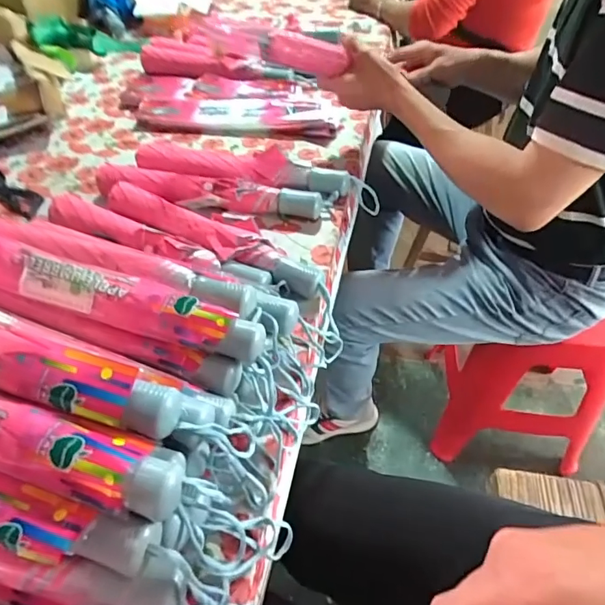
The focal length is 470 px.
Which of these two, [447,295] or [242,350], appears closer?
[242,350]

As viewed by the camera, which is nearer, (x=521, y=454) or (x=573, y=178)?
(x=573, y=178)

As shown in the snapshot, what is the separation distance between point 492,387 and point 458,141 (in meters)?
0.62

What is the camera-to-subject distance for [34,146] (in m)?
0.82

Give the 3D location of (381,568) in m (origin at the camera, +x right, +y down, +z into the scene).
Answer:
(0.085, 0.288, 0.506)

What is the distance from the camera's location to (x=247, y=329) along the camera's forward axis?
0.43 m

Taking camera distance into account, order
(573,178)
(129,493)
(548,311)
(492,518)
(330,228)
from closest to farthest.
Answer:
1. (129,493)
2. (492,518)
3. (573,178)
4. (330,228)
5. (548,311)

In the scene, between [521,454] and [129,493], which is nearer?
[129,493]

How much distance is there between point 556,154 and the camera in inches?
22.28

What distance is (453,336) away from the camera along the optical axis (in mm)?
837

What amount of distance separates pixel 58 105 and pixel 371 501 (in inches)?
34.53

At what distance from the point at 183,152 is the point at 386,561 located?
618 mm

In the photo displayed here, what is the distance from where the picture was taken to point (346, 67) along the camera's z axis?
2.387ft

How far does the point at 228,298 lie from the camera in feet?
1.49

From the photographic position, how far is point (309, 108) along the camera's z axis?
2.976 feet

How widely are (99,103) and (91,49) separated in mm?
200

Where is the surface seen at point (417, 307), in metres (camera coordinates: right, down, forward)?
(0.197, 0.008, 0.801)

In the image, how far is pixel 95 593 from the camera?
321 mm

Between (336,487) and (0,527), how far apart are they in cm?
33.5

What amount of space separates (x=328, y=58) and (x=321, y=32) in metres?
0.58

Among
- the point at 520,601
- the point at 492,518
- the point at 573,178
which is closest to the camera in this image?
the point at 520,601

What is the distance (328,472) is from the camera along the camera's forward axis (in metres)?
0.55

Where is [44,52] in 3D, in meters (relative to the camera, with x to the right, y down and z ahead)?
(-0.533, -0.517, 0.967)
